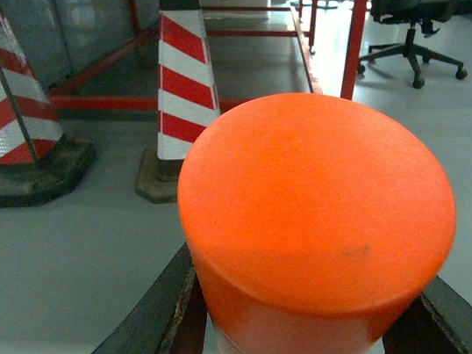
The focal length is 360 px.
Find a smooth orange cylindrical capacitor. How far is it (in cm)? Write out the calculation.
Pixel: (316, 220)
Endpoints: (183, 231), (455, 231)
Apparent size = 455 - 183 = 272 px
Physical size ≈ 4.7 cm
Distance = focal length × physical size / apparent size = 360 × 4.7 / 272 = 6.2 cm
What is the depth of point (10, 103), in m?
0.968
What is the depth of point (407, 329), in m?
0.077
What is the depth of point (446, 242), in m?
0.061
